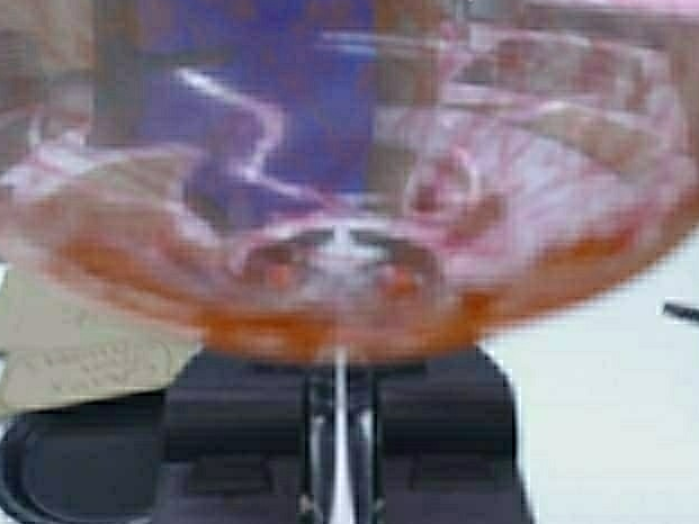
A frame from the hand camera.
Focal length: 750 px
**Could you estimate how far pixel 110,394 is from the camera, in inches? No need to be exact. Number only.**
27

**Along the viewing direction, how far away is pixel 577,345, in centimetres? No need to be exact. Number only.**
77

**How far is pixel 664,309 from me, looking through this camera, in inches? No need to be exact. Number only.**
32

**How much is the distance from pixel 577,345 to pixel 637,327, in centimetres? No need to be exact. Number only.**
8

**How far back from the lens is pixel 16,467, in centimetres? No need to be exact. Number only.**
63

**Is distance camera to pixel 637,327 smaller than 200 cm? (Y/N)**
Y

